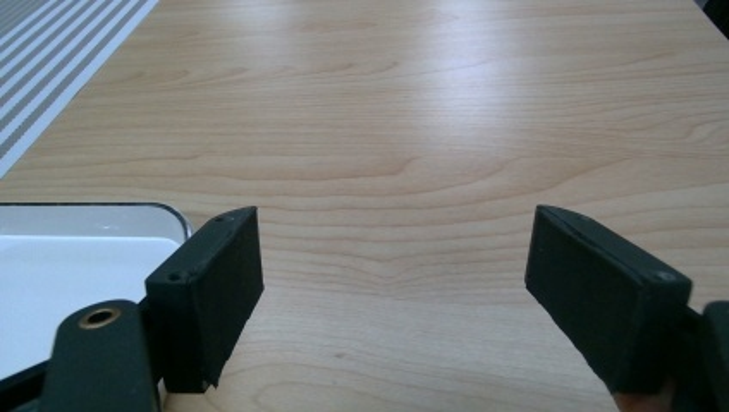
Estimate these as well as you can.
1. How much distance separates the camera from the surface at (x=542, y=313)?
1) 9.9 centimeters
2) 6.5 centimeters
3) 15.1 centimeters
3)
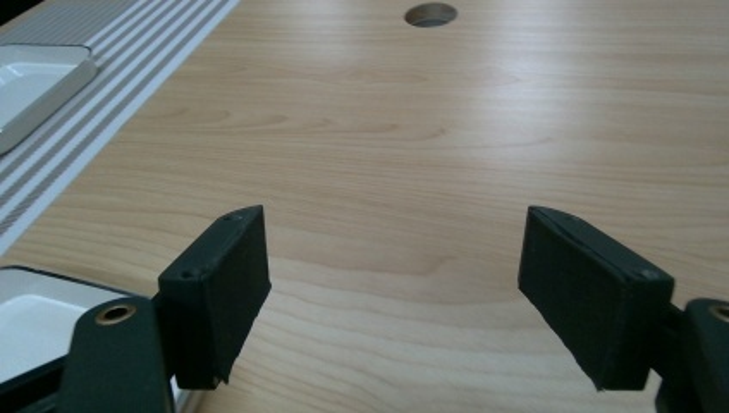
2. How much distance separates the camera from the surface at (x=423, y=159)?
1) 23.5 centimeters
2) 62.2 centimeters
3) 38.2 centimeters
1)
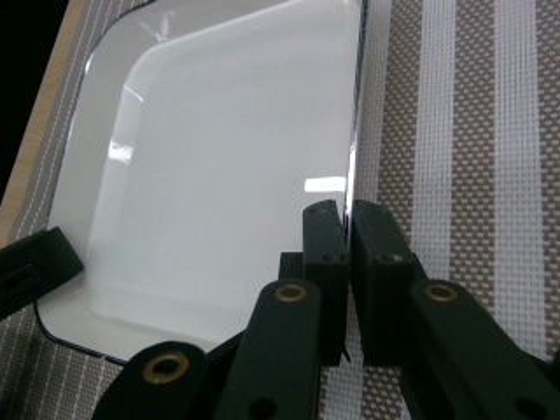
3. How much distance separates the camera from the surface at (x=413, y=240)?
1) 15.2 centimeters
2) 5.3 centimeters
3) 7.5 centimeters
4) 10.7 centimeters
4)
